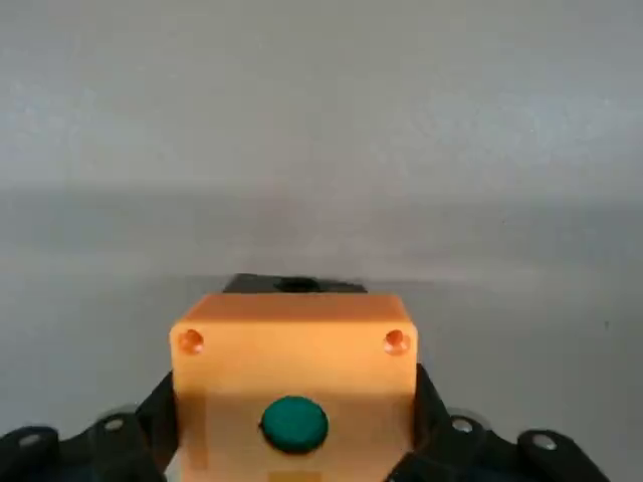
the green button at pixel (293, 422) broader than 1.5 inches
Answer yes or no.
Answer: No
Looking at this photo, what's the depth of the green button at pixel (293, 422)? Answer in a sentence.
Answer: It's 4.9 inches away.
